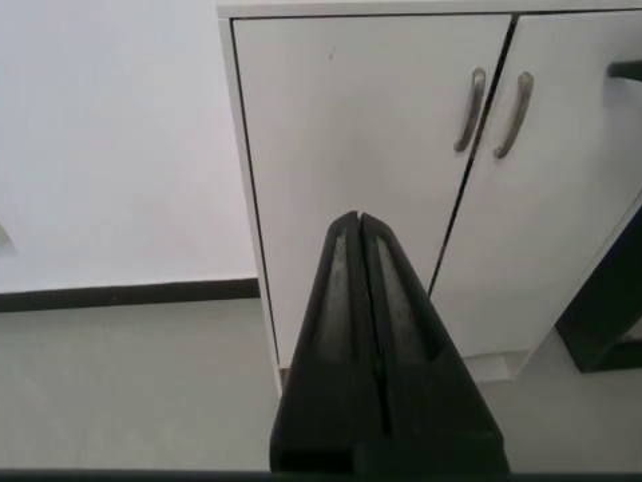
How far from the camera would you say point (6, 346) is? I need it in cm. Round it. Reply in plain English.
The range from the camera to point (6, 346) is 101 centimetres.

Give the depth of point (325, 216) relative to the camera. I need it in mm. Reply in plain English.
In this image, the depth of point (325, 216) is roughly 542 millimetres.

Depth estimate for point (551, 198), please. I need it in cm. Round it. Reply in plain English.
The depth of point (551, 198) is 57 centimetres.

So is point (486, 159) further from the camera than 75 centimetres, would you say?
no

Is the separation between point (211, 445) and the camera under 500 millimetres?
no

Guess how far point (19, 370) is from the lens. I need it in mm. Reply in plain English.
The range from the camera to point (19, 370) is 972 millimetres.

